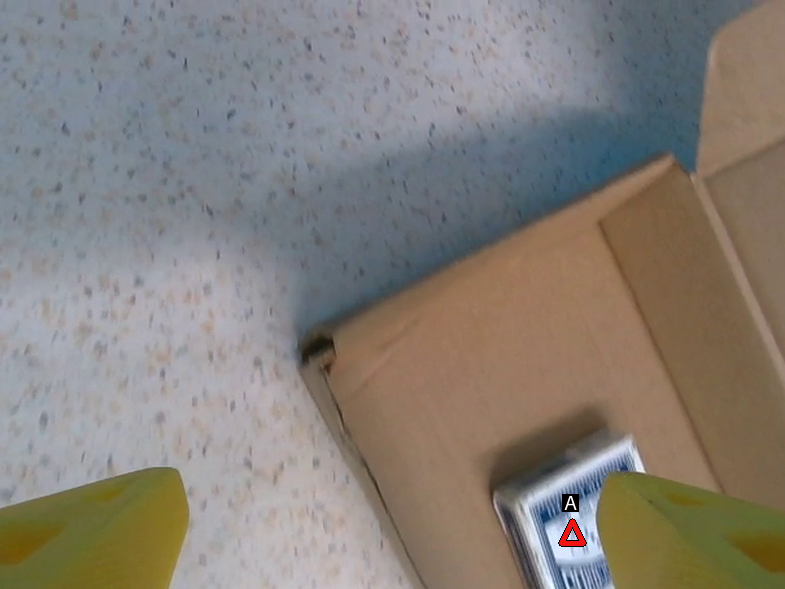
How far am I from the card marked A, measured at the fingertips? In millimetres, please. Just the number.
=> 146
